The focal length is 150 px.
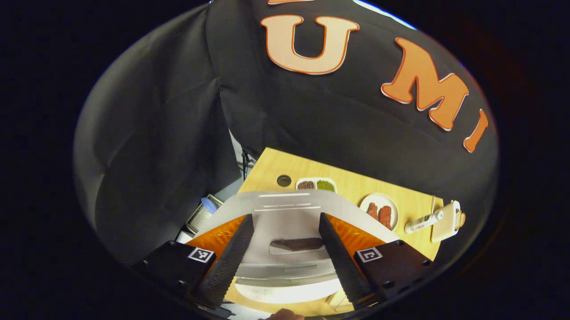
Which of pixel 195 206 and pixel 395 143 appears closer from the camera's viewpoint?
pixel 395 143

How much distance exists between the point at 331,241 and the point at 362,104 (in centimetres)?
48.9

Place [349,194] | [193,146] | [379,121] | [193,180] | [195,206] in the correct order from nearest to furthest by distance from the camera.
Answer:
[379,121]
[349,194]
[193,146]
[193,180]
[195,206]

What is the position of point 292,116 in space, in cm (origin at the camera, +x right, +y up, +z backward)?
(2.9, 22.6, -59.8)

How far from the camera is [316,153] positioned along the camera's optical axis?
0.710m

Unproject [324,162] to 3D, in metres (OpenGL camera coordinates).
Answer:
(0.207, -0.007, -0.733)

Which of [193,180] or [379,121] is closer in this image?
[379,121]

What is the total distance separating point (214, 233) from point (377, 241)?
0.457 feet

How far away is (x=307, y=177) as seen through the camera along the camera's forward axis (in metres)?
0.554

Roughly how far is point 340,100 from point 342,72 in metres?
0.121

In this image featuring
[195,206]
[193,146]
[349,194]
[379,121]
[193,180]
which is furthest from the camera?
[195,206]

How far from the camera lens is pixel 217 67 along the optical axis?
492 millimetres

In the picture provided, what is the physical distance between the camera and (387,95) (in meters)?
0.333

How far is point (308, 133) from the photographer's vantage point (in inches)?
24.83

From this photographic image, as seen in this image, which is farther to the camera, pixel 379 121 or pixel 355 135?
pixel 355 135

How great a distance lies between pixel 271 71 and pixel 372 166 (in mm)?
660

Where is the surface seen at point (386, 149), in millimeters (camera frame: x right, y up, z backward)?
(427, 59, -494)

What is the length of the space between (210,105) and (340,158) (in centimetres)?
73.9

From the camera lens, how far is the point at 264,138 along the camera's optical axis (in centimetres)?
84.7

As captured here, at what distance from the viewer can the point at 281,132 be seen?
0.714 m

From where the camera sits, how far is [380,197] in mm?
473

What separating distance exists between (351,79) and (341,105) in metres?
0.119

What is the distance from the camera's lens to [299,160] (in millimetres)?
621
